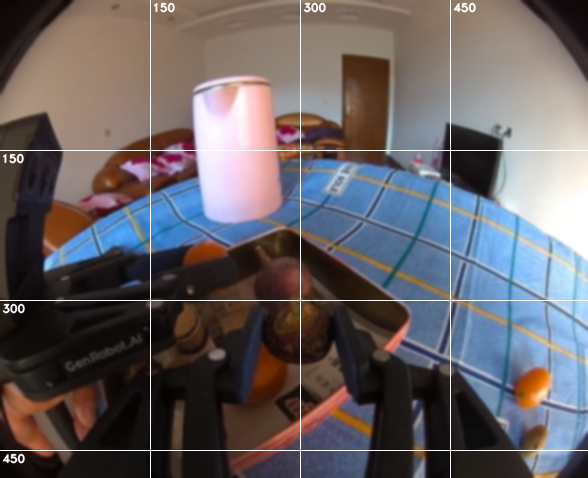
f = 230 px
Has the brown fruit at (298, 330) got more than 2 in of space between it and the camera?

Yes

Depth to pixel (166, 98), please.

96.4 in

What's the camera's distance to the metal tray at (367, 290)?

6.4 in

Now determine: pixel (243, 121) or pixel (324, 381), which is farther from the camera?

Pixel (243, 121)

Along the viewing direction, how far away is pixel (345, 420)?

4.5 in

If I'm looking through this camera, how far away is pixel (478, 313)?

6.8 in

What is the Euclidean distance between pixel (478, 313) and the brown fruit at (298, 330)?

7.9 in

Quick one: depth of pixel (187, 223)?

13.2 in

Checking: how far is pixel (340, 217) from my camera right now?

12.9 in

